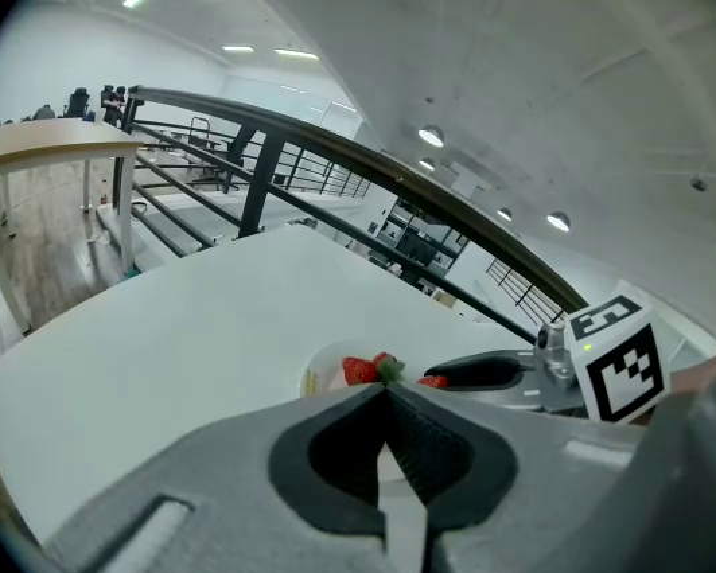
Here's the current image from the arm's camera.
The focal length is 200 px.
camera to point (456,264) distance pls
7.72 m
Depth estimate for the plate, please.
0.19 m
